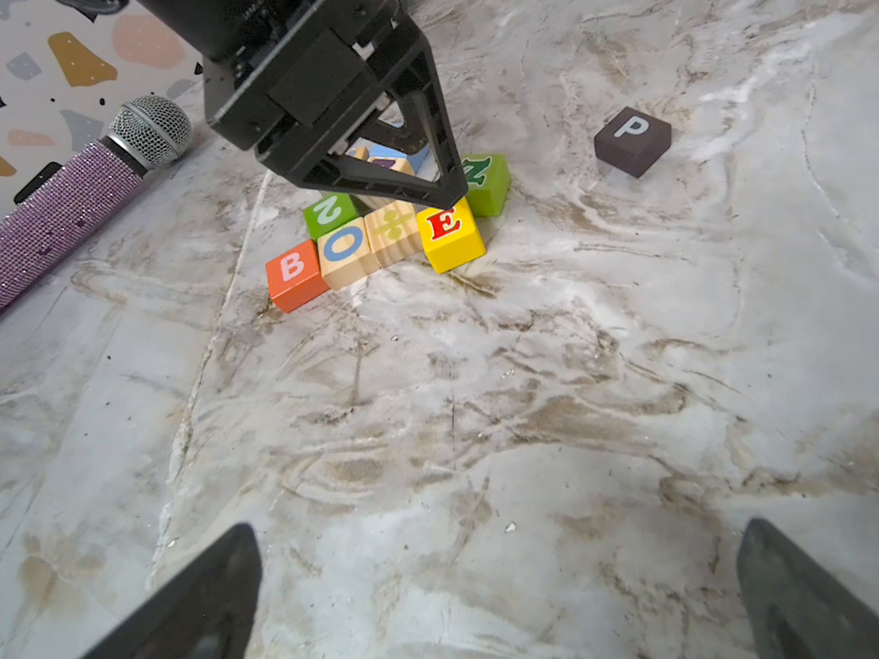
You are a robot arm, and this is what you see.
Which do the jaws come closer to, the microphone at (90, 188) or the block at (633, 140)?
That would be the block.
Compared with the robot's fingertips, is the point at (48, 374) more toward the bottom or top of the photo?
The point at (48, 374) is nearer the top of the photo than the robot's fingertips.
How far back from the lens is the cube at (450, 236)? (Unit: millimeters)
Roughly 246 millimetres.
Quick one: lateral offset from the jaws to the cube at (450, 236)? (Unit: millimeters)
27 millimetres to the left or so.
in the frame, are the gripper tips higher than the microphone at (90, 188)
No.
